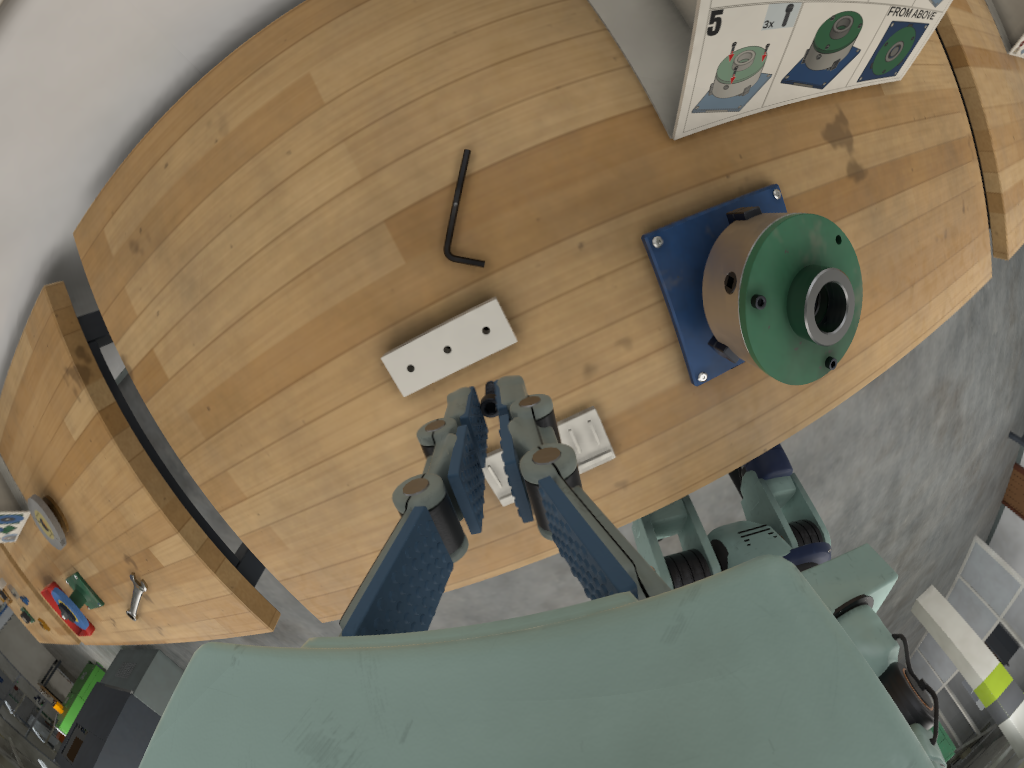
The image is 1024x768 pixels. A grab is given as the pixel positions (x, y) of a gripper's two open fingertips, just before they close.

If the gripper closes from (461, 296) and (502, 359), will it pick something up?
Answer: Yes

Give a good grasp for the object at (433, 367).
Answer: [[431, 314], [465, 376]]

